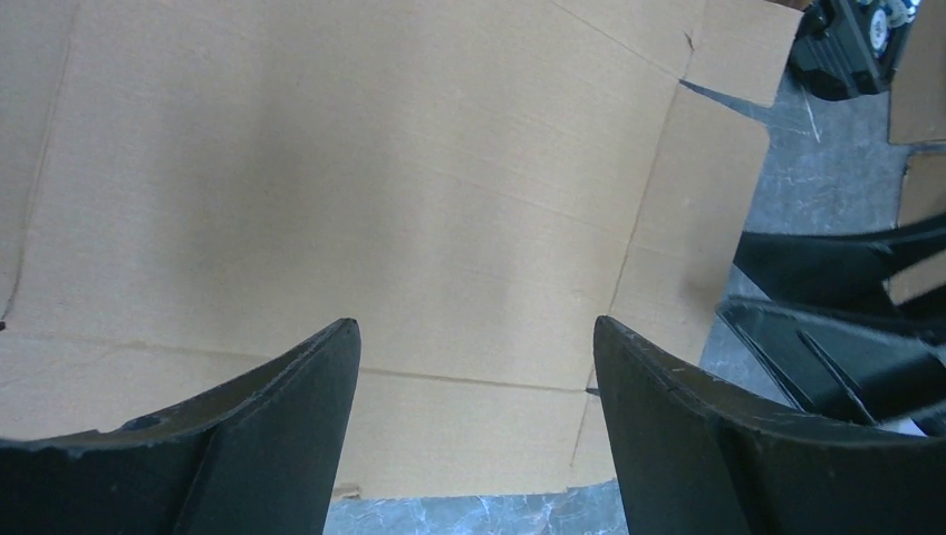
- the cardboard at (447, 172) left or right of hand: Left.
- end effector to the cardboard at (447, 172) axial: 90 mm.
